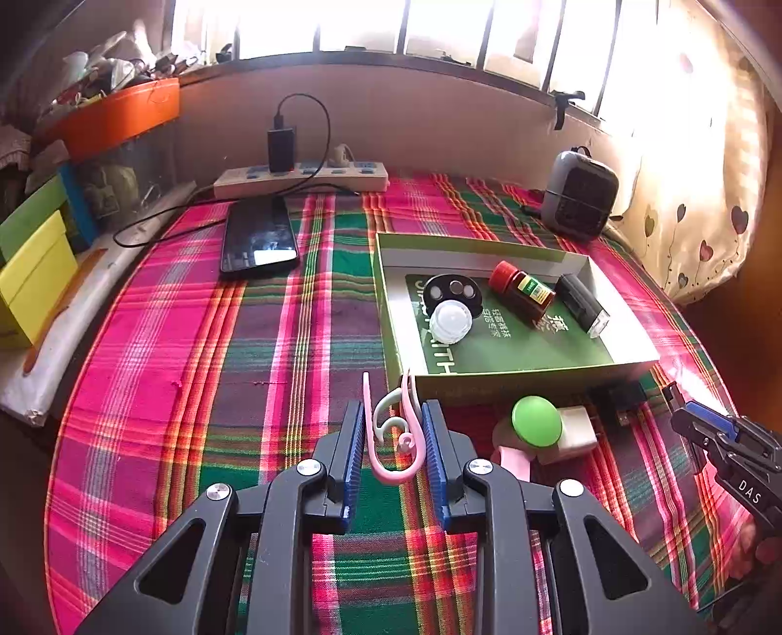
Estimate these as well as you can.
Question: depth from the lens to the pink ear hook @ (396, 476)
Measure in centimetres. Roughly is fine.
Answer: 11 cm.

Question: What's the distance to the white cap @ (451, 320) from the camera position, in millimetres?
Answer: 200 mm.

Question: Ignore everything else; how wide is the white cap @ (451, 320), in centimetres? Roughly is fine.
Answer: 3 cm.

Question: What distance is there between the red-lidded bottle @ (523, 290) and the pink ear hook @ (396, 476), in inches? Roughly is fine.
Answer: 7 in.

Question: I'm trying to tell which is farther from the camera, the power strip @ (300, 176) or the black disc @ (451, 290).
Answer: The power strip.

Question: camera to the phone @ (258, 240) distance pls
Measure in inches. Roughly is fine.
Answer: 11 in.

